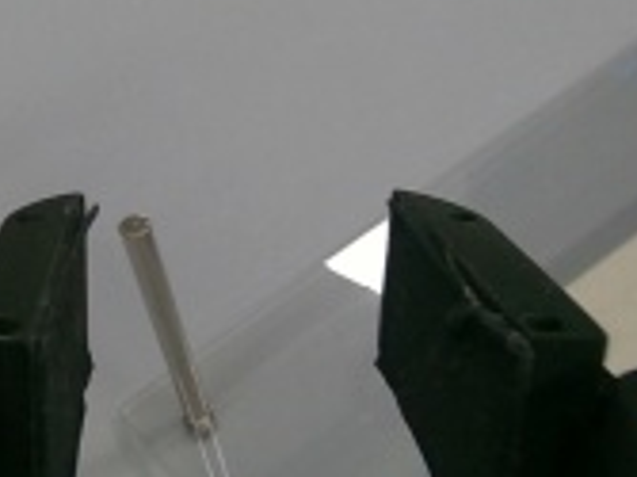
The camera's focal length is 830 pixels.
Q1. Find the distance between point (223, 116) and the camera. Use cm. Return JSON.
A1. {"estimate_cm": 25.1}

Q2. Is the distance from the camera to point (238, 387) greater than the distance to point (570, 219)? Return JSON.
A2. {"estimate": false}

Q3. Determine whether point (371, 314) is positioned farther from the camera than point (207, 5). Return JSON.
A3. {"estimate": false}

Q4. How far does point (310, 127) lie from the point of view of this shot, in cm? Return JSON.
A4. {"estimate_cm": 25.2}

